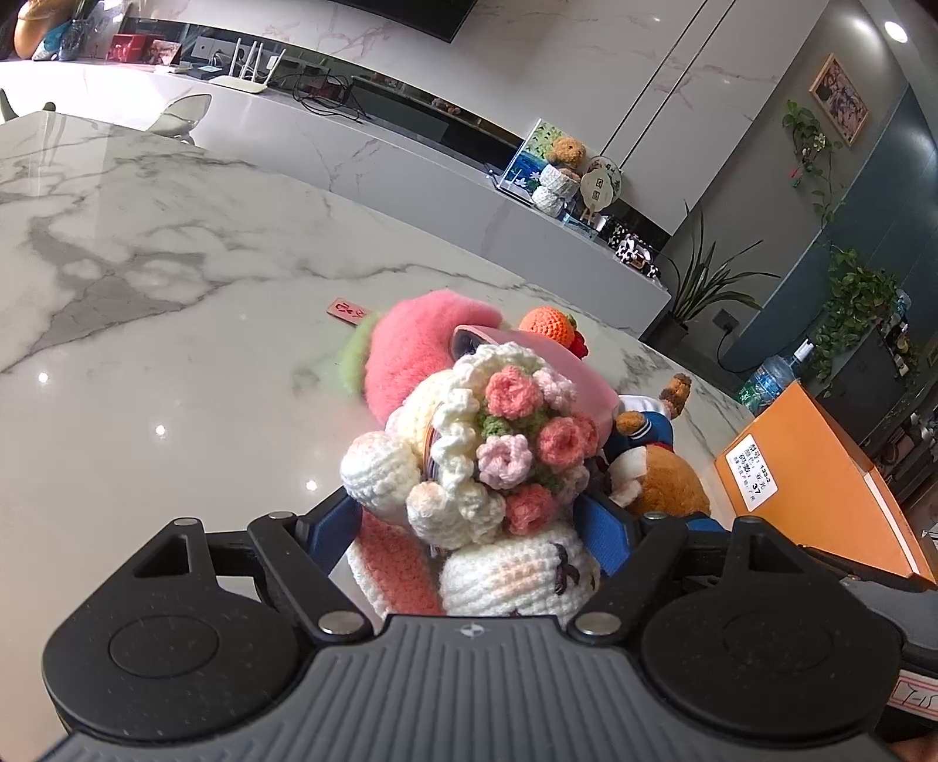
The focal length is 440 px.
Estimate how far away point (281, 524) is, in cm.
9.4
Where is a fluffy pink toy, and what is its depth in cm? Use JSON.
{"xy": [422, 346], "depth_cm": 18.4}
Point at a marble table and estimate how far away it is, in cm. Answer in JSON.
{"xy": [147, 328], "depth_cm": 17.3}
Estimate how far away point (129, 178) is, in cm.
24.9
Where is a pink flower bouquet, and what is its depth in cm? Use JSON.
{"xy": [499, 446], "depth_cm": 11.7}
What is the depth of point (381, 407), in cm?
19.1
